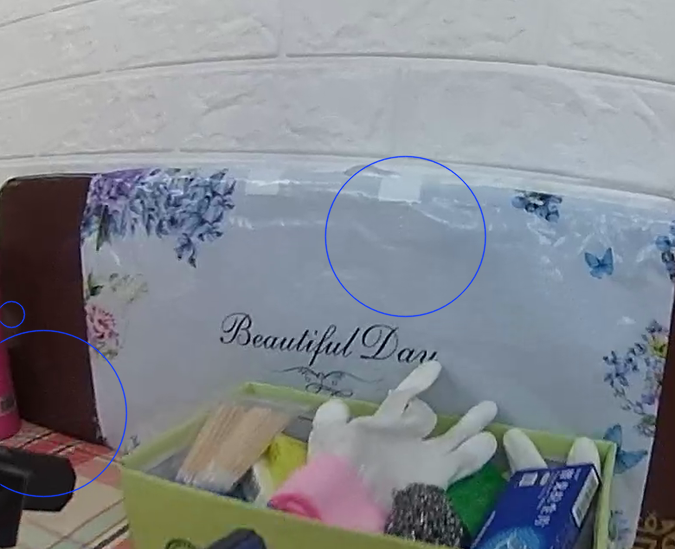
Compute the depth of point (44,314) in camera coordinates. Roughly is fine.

around 604 millimeters

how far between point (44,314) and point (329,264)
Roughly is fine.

around 328 millimeters

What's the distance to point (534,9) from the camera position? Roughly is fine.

around 402 millimeters

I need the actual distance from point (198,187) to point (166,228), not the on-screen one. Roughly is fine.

around 44 millimeters

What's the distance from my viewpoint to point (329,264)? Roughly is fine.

around 460 millimeters

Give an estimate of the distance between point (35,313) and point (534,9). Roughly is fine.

around 532 millimeters

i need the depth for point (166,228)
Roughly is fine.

around 517 millimeters

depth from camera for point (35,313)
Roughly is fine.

around 612 millimeters

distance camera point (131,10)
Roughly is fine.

around 542 millimeters

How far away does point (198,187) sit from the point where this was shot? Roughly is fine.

around 503 millimeters

